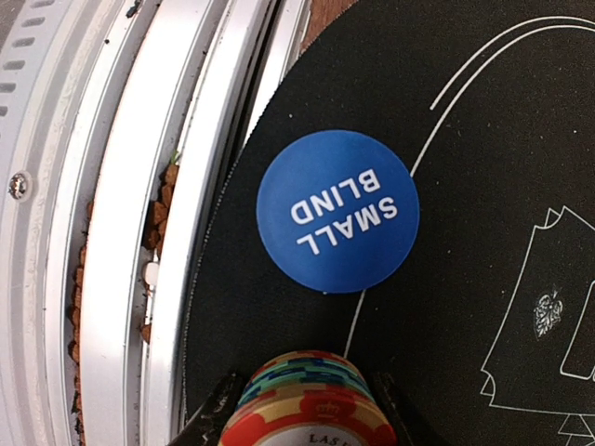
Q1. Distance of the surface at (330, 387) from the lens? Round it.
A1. 6 cm

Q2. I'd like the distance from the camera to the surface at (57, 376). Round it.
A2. 9 cm

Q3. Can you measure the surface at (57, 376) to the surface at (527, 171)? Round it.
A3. 20 cm

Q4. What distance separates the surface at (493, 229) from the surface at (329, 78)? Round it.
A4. 8 cm

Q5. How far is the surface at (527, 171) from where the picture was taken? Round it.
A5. 10 cm

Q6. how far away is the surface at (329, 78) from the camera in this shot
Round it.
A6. 9 cm

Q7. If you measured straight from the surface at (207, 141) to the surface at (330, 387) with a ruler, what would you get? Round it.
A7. 8 cm

